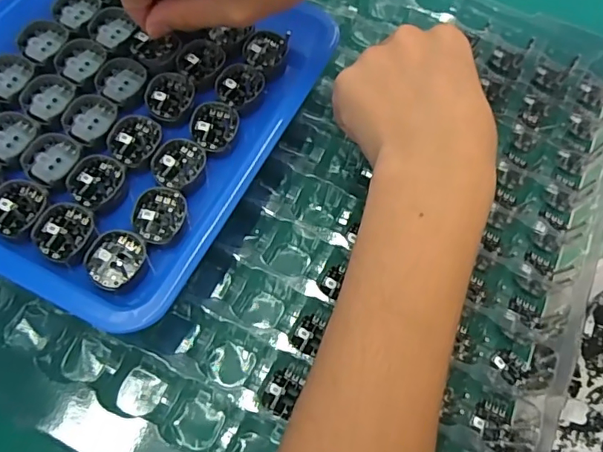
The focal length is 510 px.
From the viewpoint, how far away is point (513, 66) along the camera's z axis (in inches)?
14.13

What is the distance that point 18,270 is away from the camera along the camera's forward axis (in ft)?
0.726

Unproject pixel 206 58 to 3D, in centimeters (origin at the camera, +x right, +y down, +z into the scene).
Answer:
(-5.5, -9.7, 29.7)

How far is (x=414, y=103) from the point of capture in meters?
0.229

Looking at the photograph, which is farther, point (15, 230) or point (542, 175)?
point (542, 175)

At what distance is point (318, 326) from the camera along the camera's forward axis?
0.884 feet

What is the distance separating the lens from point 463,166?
0.208 meters

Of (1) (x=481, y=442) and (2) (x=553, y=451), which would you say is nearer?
(1) (x=481, y=442)

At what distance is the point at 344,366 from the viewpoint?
185mm

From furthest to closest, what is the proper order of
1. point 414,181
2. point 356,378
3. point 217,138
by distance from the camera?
point 217,138
point 414,181
point 356,378

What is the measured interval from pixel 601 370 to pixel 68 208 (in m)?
0.293

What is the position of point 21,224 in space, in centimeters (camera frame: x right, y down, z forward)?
(-13.2, -0.1, 24.2)

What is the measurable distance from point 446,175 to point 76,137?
0.618 feet

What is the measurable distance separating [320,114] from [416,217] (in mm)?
154

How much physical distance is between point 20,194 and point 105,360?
0.091 metres

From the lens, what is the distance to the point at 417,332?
0.610 ft

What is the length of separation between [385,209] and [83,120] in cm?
17.1

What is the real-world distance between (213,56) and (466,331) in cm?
21.0

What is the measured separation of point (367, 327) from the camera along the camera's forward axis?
7.39 inches

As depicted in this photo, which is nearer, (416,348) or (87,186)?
(416,348)

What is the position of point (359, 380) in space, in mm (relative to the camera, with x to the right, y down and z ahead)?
(21, 54, 180)

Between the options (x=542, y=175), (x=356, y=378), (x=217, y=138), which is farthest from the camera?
(x=542, y=175)

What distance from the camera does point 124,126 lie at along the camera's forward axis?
270 mm
